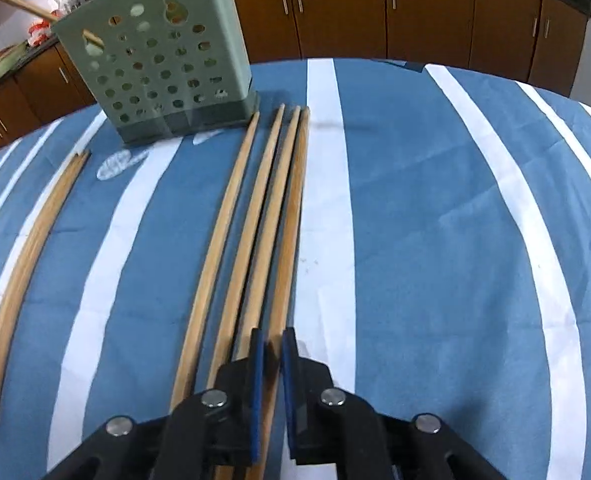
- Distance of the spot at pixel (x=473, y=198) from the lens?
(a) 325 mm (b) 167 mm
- (b) 167 mm
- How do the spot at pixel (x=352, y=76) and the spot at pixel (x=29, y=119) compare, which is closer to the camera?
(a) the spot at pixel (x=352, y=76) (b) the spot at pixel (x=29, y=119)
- (a) the spot at pixel (x=352, y=76)
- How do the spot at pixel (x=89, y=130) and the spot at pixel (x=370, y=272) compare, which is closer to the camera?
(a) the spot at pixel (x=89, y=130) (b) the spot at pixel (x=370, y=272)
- (b) the spot at pixel (x=370, y=272)
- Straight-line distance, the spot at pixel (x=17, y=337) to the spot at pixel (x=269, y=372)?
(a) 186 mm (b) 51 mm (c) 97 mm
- (a) 186 mm
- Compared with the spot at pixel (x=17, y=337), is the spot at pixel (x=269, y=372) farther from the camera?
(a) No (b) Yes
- (a) No
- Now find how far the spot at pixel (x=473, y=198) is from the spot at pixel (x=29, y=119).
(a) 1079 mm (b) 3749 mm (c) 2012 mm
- (c) 2012 mm
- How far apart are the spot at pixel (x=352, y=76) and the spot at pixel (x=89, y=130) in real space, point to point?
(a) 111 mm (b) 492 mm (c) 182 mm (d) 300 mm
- (d) 300 mm
